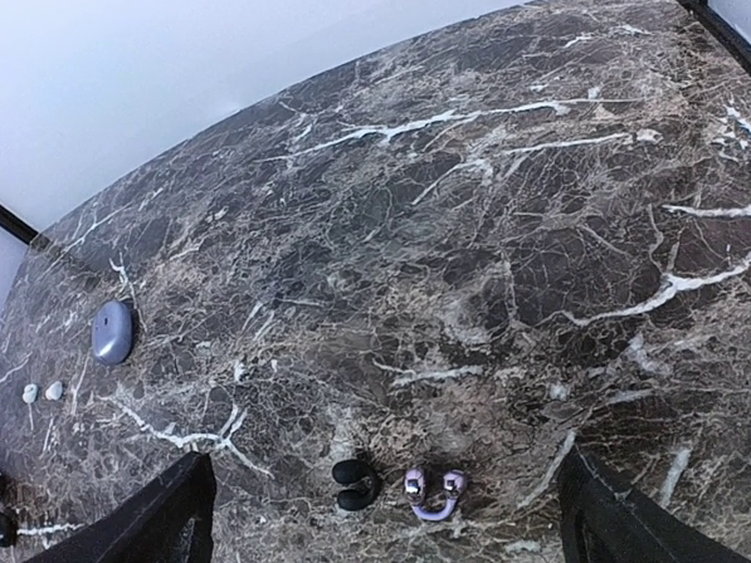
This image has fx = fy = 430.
[request] Compared with the jaws, is the grey-blue case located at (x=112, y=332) on the left or the right?
[reply] Left
[request] Euclidean distance, fingertips → the black earbuds (centimetres)? Round it.
[reply] About 11 cm
[request] How far in the gripper's pointing direction does the grey-blue case lie beyond the fingertips (centimetres)? Round it.
[reply] About 20 cm
